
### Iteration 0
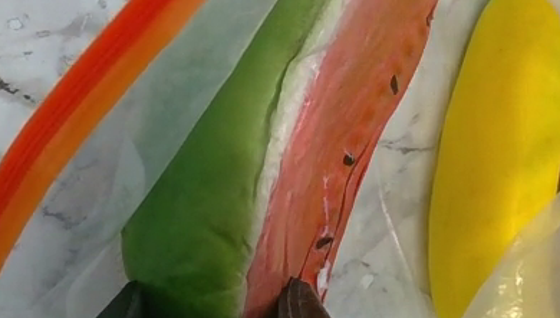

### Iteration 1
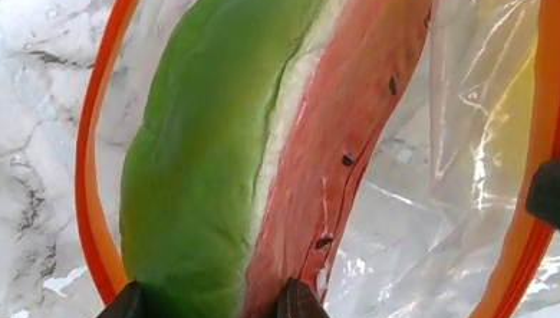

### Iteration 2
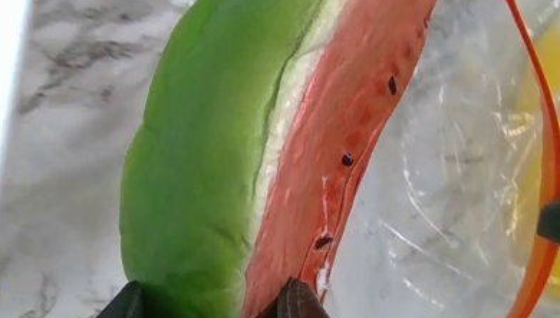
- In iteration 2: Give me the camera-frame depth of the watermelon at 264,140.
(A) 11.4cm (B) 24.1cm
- A
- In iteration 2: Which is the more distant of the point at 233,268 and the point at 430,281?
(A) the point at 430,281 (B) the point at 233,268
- A
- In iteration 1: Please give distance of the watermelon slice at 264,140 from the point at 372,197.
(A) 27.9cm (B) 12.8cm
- B
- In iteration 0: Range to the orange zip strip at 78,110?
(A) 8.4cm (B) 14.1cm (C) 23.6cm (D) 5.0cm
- B
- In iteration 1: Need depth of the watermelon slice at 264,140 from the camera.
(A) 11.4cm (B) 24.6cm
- A
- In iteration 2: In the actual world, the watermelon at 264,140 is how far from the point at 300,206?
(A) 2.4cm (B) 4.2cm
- A
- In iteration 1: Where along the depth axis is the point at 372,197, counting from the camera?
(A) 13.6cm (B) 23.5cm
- B
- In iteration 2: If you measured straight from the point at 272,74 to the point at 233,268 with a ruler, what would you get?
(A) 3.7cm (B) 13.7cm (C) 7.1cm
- A
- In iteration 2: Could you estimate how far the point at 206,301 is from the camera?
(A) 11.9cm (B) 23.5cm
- A
